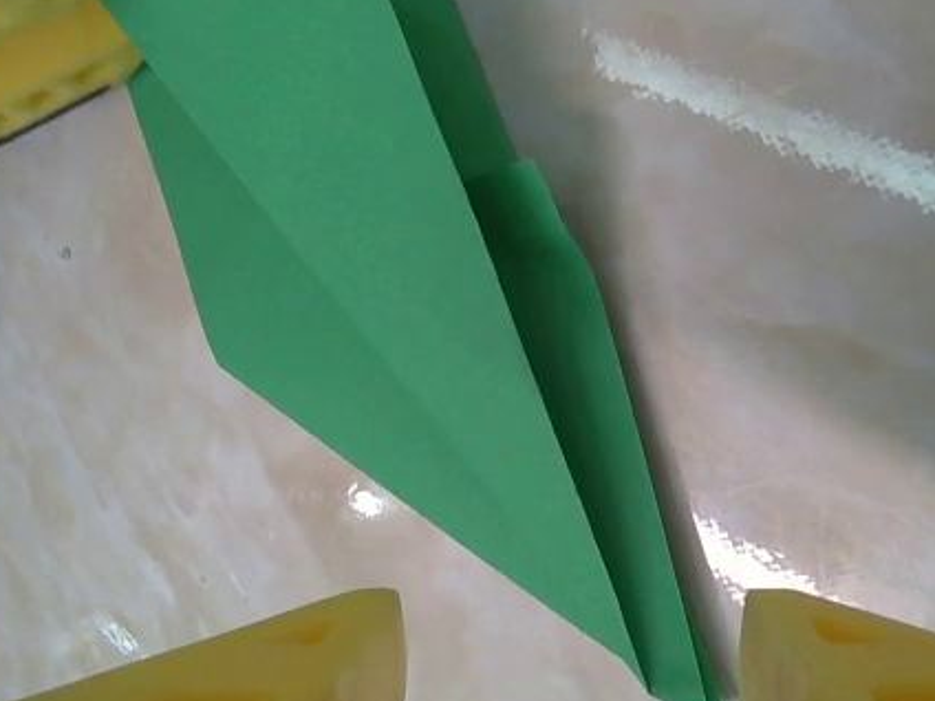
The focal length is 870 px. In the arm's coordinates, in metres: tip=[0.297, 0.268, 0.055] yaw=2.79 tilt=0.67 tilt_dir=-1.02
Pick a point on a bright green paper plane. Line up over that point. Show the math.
Bright green paper plane: at (428, 331)
Where the gripper would land: (733, 518)
Error right in the image ≈ -0.044 m
Error up in the image ≈ 0.029 m
Image right, in the arm's axes = (cos(yaw), sin(yaw)) = (cos(2.79), sin(2.79)) = (-0.939, 0.344)
Image up, in the arm's axes = (-sin(yaw), cos(yaw)) = (-0.344, -0.939)
Move = error right * image right + error up * image up = -0.044 * (-0.939, 0.344) + 0.029 * (-0.344, -0.939) = (0.031, -0.042) m
Goal = tip + move = (0.297, 0.268) + (0.031, -0.042) = (0.328, 0.226) m
Distance to move = sqrt(0.031^2 + (-0.042)^2) = 0.052 m
Lined up before the move (within 0.02 m)? 0.052 >= 0.02, so no
